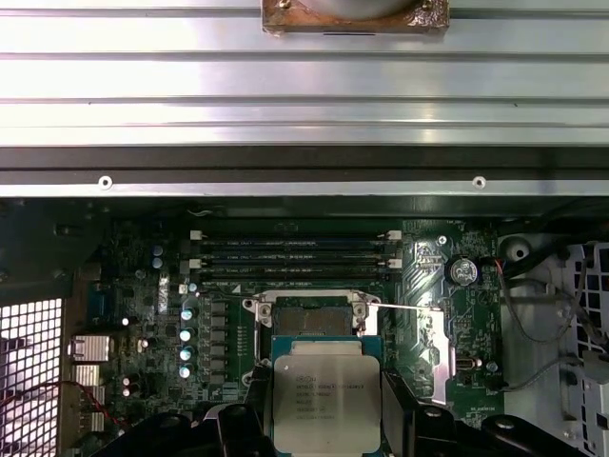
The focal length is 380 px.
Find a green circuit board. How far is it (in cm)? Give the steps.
Pixel: (206, 266)
Edge pixels: (88, 319), (499, 321)
Size in pixels = √((499 − 88)² + (321 − 319)²) = 411 px
Actual size ≈ 30.3 cm
Distance = focal length × actual size / size in pixels = 380 × 30.3 / 411 = 28.0 cm
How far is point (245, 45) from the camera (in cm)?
31.6
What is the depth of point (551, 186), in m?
0.137
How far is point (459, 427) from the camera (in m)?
0.107
